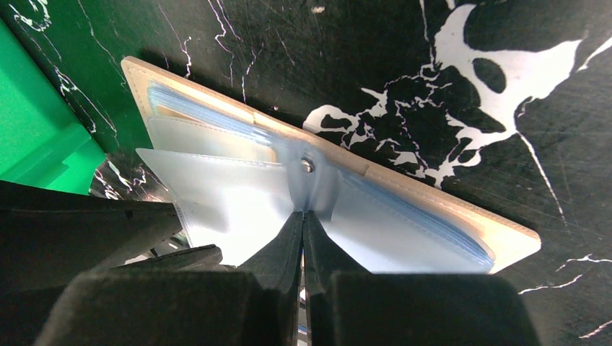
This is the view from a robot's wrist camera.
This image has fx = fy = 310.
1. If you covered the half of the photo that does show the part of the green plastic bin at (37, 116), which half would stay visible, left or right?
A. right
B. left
A
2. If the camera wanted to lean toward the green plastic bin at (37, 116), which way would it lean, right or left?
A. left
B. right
A
